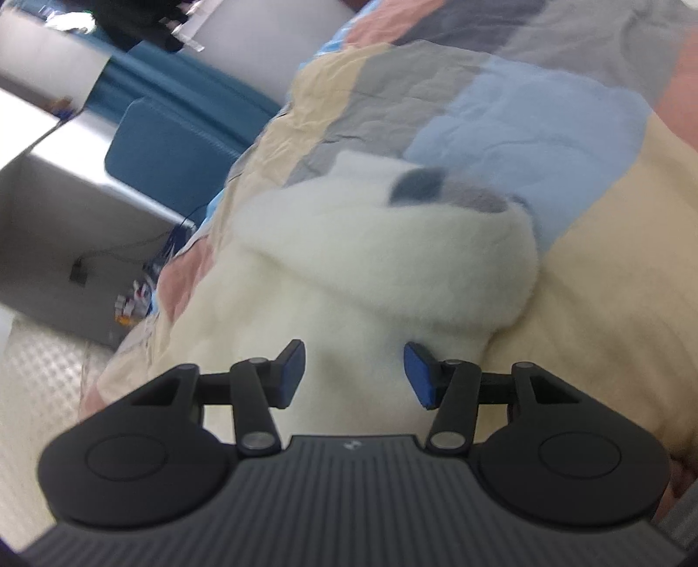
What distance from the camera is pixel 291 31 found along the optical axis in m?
1.656

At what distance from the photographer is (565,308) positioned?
13.5cm

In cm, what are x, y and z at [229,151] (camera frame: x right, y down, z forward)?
(-48.9, -48.1, 116.4)

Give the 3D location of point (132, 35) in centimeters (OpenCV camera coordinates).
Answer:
(-80.1, -86.4, 73.5)

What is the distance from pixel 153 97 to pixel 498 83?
6.658 feet

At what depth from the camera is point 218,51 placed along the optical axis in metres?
1.545

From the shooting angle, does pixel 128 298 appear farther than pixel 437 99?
Yes

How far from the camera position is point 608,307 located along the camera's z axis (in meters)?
0.117

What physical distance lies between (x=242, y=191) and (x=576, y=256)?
0.495m

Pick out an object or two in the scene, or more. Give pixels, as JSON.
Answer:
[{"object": "floor", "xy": [44, 371]}]

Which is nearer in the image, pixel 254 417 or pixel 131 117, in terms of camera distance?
pixel 254 417

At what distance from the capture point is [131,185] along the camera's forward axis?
1.083 metres

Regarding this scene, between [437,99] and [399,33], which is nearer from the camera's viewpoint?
[437,99]

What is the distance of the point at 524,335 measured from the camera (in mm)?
146

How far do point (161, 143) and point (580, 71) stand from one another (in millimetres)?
1311

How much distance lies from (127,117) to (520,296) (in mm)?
1360

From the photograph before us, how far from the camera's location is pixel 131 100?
1423 millimetres

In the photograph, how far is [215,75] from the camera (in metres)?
1.591
